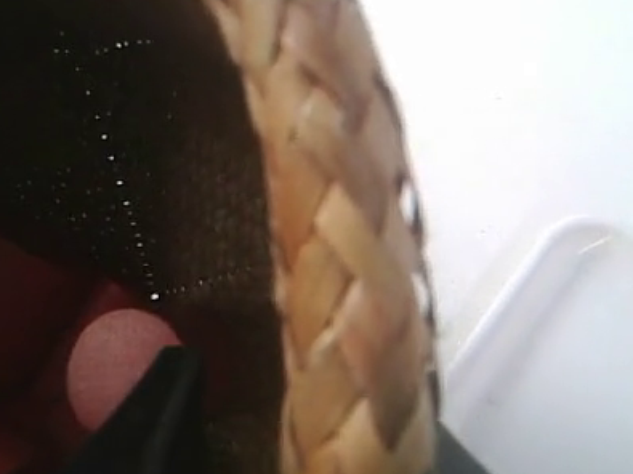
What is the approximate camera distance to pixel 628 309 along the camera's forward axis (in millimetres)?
372

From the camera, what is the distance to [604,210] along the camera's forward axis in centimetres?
39.4

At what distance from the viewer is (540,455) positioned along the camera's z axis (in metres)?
0.34

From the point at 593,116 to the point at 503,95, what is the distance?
4.6 cm

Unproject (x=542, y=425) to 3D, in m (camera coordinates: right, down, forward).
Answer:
(0.097, 0.081, 0.351)

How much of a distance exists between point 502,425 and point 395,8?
238mm

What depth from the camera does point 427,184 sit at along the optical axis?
15.88 inches

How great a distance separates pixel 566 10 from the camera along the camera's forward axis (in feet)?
1.47

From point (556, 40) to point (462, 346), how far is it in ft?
0.61

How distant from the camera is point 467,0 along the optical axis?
1.488ft

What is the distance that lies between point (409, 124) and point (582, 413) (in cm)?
16.5

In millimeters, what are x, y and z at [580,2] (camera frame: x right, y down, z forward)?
(148, -132, 450)

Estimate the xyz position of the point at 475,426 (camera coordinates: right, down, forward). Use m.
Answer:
(0.069, 0.082, 0.352)

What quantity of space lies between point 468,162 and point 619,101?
8.7 cm

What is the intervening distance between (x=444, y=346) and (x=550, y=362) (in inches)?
1.82

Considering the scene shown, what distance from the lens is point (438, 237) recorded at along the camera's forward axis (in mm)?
390

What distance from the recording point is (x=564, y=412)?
1.158 ft

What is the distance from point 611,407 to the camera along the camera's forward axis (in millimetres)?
353
